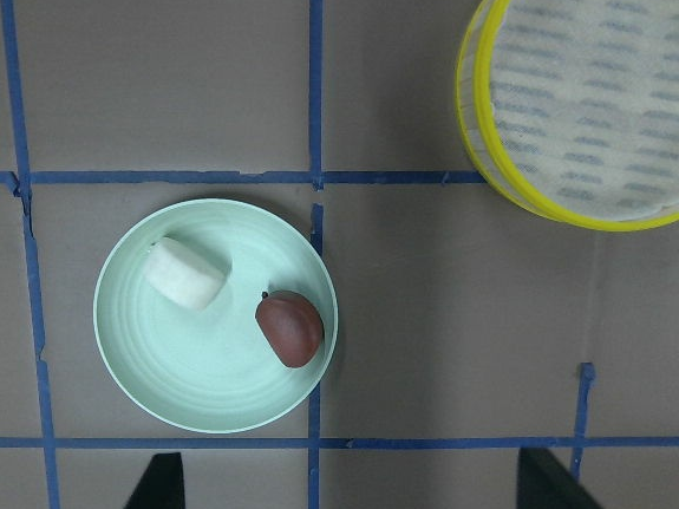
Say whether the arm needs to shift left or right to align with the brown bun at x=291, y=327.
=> Left.
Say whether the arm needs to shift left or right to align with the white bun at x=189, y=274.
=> Left.
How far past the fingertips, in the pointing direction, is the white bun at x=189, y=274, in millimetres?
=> 274 millimetres.
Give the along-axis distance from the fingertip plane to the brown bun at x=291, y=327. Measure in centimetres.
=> 27.3 centimetres.
